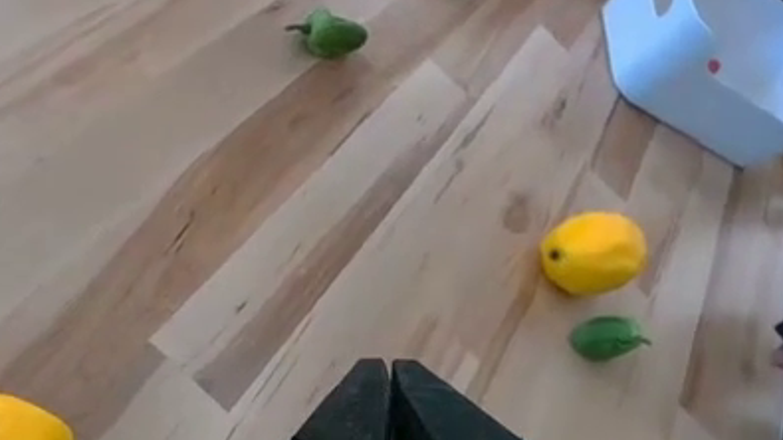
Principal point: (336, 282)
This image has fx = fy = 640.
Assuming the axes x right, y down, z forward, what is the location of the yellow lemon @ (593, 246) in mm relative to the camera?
(146, -19, 361)

